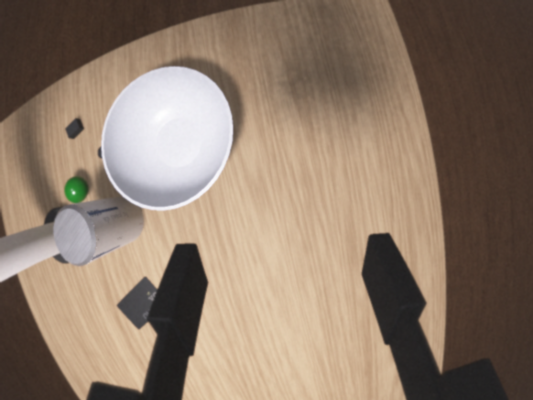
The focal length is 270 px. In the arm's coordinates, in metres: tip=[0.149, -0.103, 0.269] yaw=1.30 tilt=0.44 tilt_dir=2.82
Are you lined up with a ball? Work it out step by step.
Ball: pixel (76, 189)
Spot straight below the gripper: (276, 202)
Error right in the picture ≈ -0.279 m
Error up in the picture ≈ 0.039 m
Picture right, in the arm's axes = (cos(yaw), sin(yaw)) = (cos(1.30), sin(1.30)) = (0.267, 0.964)
Picture up, in the arm's axes = (-sin(yaw), cos(yaw)) = (-0.964, 0.267)
Move = error right × picture right + error up × picture up = -0.279 × (0.267, 0.964) + 0.039 × (-0.964, 0.267) = (-0.112, -0.259) m
New position = tip + move = (0.149, -0.103) + (-0.112, -0.259) = (0.037, -0.362) m
Length of the move = √((-0.112)² + (-0.259)²) = 0.282 m
Lined up (within 0.02 m)? 0.282 ≥ 0.02, so no
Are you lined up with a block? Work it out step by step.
Block: pixel (74, 128)
Spot straight below the gripper: (276, 202)
Error right in the picture ≈ -0.298 m
Error up in the picture ≈ 0.133 m
Picture right, in the arm's axes = (cos(yaw), sin(yaw)) = (cos(1.30), sin(1.30)) = (0.267, 0.964)
Picture up, in the arm's axes = (-sin(yaw), cos(yaw)) = (-0.964, 0.267)
Move = error right × picture right + error up × picture up = -0.298 × (0.267, 0.964) + 0.133 × (-0.964, 0.267) = (-0.208, -0.252) m
New position = tip + move = (0.149, -0.103) + (-0.208, -0.252) = (-0.059, -0.355) m
Length of the move = √((-0.208)² + (-0.252)²) = 0.327 m
Lined up (within 0.02 m)? 0.327 ≥ 0.02, so no
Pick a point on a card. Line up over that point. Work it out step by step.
Card: pixel (138, 302)
Spot straight below the gripper: (276, 202)
Error right in the picture ≈ -0.220 m
Error up in the picture ≈ -0.138 m
Picture right, in the arm's axes = (cos(yaw), sin(yaw)) = (cos(1.30), sin(1.30)) = (0.267, 0.964)
Picture up, in the arm's axes = (-sin(yaw), cos(yaw)) = (-0.964, 0.267)
Move = error right × picture right + error up × picture up = -0.220 × (0.267, 0.964) + (-0.138) × (-0.964, 0.267) = (0.074, -0.249) m
New position = tip + move = (0.149, -0.103) + (0.074, -0.249) = (0.223, -0.352) m
Length of the move = √(0.074² + (-0.249)²) = 0.260 m
Lined up before the move (within 0.02 m)? 0.260 ≥ 0.02, so no
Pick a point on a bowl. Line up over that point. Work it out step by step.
Bowl: pixel (167, 137)
Spot straight below the gripper: (276, 202)
Error right in the picture ≈ -0.140 m
Error up in the picture ≈ 0.095 m
Picture right, in the arm's axes = (cos(yaw), sin(yaw)) = (cos(1.30), sin(1.30)) = (0.267, 0.964)
Picture up, in the arm's axes = (-sin(yaw), cos(yaw)) = (-0.964, 0.267)
Move = error right × picture right + error up × picture up = -0.140 × (0.267, 0.964) + 0.095 × (-0.964, 0.267) = (-0.129, -0.110) m
New position = tip + move = (0.149, -0.103) + (-0.129, -0.110) = (0.020, -0.213) m
Length of the move = √((-0.129)² + (-0.110)²) = 0.170 m
Lined up before the move (within 0.02 m)? 0.170 ≥ 0.02, so no
